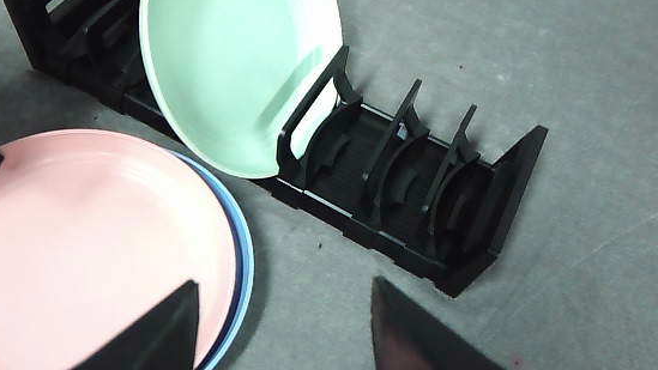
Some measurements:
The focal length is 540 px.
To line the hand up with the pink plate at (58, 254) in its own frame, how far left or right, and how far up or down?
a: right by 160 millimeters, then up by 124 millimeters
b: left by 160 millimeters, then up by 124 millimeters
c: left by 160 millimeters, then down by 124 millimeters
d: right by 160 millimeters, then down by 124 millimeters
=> c
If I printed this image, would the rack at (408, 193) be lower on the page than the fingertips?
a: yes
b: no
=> b
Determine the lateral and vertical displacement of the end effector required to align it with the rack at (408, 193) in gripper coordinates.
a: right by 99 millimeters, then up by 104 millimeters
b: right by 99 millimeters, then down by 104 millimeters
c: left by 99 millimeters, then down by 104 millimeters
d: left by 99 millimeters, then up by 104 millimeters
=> b
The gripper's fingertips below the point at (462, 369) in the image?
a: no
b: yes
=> a
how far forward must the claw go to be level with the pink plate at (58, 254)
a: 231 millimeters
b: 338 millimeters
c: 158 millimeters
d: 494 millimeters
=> a
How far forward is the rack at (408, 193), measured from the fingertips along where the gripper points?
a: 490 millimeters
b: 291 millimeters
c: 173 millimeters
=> b
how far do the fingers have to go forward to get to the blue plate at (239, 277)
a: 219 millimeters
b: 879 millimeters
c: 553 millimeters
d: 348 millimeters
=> a
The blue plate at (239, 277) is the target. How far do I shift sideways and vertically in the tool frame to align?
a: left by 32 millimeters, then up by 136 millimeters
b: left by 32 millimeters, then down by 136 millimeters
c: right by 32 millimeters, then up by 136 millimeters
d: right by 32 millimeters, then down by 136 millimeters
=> b
